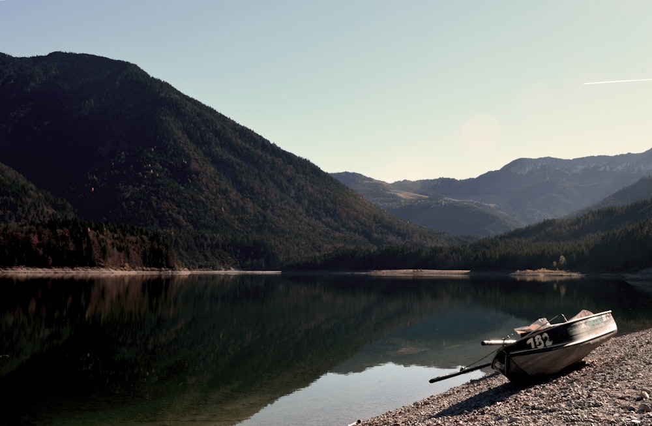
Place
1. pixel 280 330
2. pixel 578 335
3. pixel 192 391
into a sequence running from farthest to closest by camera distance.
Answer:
pixel 280 330 → pixel 192 391 → pixel 578 335

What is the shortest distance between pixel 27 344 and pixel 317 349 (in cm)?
2809

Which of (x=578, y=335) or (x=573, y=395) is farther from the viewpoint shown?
(x=578, y=335)

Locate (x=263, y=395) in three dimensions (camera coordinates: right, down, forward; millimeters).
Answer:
(-4287, 12524, 38312)

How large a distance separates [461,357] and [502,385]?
19.7 metres

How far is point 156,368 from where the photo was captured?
4547 centimetres

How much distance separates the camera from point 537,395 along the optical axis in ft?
89.7

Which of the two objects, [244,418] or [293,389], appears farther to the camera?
[293,389]

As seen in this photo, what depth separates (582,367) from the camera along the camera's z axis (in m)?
33.4

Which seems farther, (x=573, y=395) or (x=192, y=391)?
(x=192, y=391)

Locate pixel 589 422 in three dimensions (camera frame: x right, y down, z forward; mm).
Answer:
(9825, 7816, 20781)

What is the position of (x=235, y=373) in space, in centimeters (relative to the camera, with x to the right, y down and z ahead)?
(-743, 1310, 4544)

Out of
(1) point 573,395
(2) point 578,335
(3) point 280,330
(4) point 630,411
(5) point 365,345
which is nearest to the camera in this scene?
(4) point 630,411

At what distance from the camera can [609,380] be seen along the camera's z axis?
28.1 metres

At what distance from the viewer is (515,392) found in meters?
29.9

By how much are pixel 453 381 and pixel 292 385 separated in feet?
39.5

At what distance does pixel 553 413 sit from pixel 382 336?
47195mm

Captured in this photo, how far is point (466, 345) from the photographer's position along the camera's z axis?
5884 cm

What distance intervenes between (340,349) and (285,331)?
1444cm

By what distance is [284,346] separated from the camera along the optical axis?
6006 centimetres

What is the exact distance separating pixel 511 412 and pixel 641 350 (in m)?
17.7

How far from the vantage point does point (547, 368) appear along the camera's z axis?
30578mm

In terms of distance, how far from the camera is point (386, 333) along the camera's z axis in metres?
72.4
